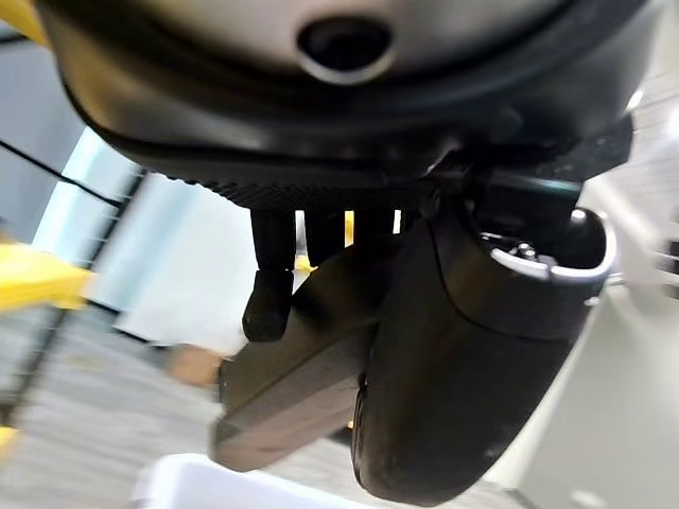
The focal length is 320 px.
Input: Which of point (158, 64) or point (493, 401) is the shorter distance from the camera? Answer in JSON.
Output: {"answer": "point (158, 64)"}
Input: Can you tell how far point (262, 187) is from the camera in centimeters? Answer in JSON.
Output: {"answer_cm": 7.3}
Input: Which one is deeper in the image, point (315, 356) or point (474, 293)? Answer in JSON.
Output: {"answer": "point (315, 356)"}
Input: How far apart are point (474, 293) and point (315, 356) in real space, point to point in centimeters? Answer in JSON.
Output: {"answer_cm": 6.0}
Input: Can you see whether point (507, 401) or point (226, 451) is farther from the camera? Answer in JSON.
Output: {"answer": "point (226, 451)"}
Input: How far is point (158, 64) from point (226, 451) in centimeters? Answer in JSON.
Output: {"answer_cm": 17.3}
Input: Straight-line distance, point (262, 187) to point (507, 401) in centimeters? Answer in JSON.
Output: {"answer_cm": 7.2}
